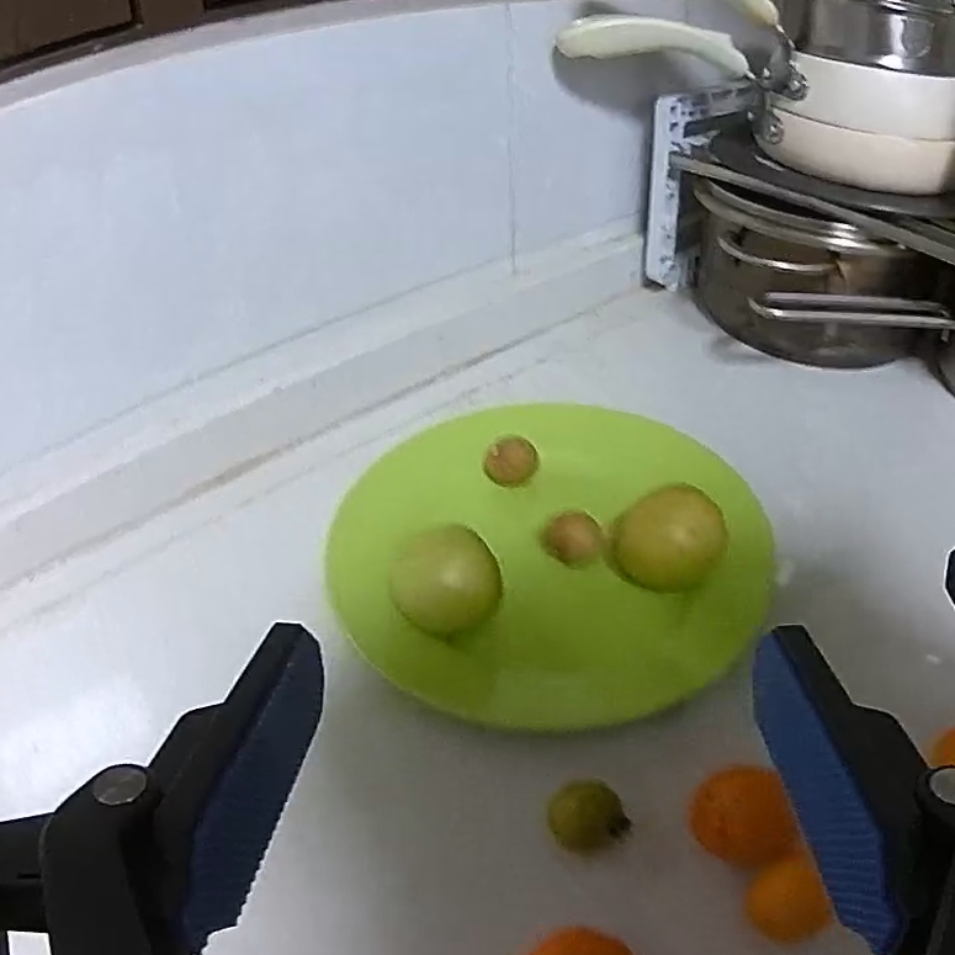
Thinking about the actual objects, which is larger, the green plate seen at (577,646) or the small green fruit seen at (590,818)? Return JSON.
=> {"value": "green plate"}
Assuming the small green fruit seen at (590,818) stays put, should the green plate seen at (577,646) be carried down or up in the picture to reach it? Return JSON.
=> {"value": "down"}
